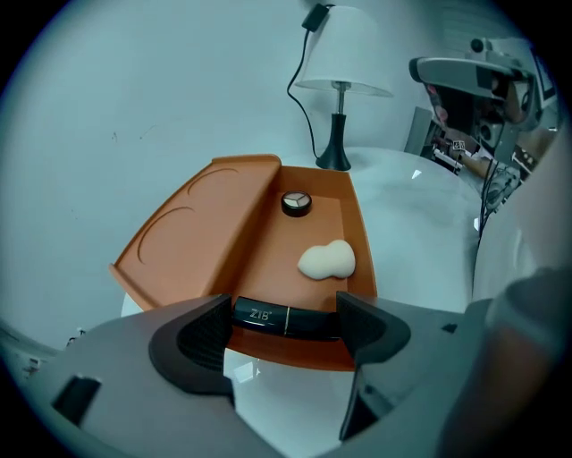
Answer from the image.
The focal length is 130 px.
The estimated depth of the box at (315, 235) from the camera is 19 cm.
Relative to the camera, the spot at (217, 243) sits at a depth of 11 cm.
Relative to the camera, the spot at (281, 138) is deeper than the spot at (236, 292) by 21 cm.
